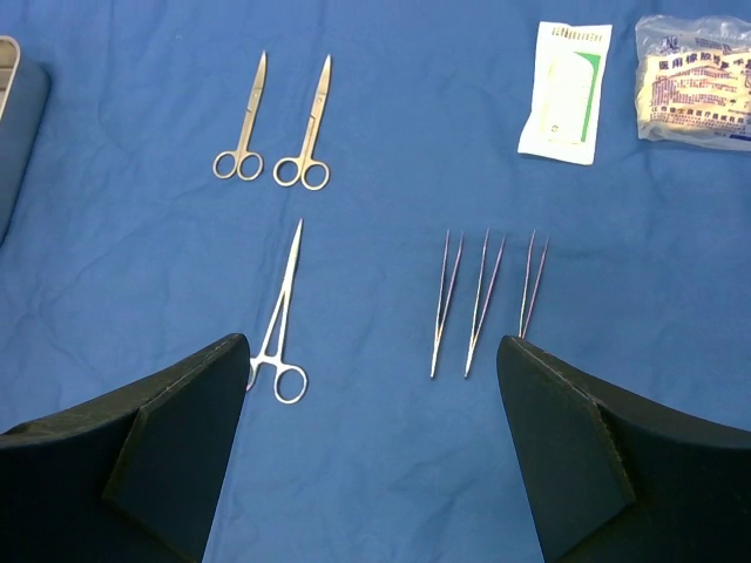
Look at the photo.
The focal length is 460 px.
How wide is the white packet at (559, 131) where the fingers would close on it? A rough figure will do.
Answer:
Maybe 5 centimetres.
